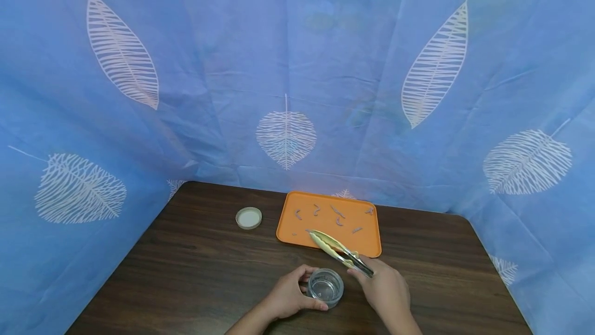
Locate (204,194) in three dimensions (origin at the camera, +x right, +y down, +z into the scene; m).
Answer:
(-0.299, 0.102, 0.768)

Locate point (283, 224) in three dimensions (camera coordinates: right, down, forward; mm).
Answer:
(-22, 192, 683)

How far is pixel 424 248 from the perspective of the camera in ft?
2.054

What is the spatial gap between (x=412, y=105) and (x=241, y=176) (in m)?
0.548

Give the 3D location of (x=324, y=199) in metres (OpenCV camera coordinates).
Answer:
(0.117, 0.119, 0.761)

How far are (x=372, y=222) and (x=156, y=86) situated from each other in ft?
2.334

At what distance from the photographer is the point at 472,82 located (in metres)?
0.440

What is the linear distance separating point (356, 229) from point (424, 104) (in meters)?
0.420

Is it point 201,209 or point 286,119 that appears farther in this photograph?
point 201,209

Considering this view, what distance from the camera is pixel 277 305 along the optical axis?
436 millimetres

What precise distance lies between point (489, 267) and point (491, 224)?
0.131 m

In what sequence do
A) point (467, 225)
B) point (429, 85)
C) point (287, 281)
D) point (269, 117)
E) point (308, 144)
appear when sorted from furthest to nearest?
point (467, 225) → point (308, 144) → point (269, 117) → point (287, 281) → point (429, 85)

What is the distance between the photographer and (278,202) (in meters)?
0.748

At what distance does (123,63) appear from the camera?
459mm

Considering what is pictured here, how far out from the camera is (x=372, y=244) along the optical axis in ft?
2.092

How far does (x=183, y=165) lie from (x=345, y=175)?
51.6 cm

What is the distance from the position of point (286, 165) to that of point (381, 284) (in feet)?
1.344

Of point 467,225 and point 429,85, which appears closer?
point 429,85

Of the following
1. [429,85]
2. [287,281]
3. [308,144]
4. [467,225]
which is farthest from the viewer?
[467,225]

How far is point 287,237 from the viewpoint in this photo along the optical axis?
2.135ft

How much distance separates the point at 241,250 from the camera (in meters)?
0.613

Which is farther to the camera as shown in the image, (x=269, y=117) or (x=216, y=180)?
(x=216, y=180)

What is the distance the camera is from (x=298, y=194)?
2.516 ft
